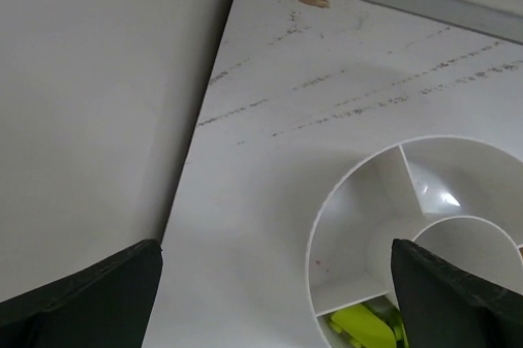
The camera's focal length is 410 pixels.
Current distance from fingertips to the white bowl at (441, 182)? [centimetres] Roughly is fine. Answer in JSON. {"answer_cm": 18}
